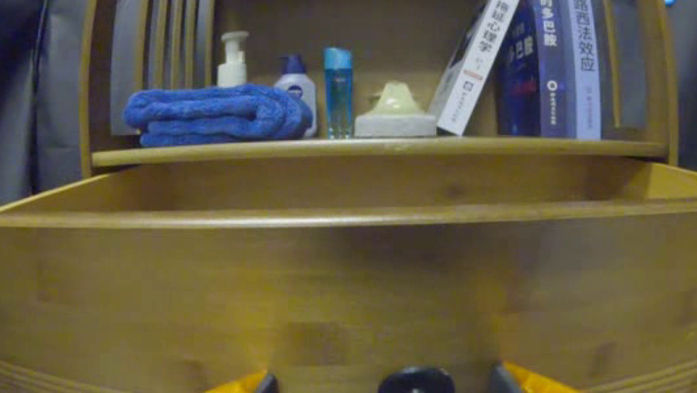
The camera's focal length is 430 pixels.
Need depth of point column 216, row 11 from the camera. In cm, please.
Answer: 65.3
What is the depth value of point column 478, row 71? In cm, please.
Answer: 48.9
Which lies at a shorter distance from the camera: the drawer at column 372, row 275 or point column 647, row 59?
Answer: drawer at column 372, row 275
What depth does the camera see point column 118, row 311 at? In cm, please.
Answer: 14.2
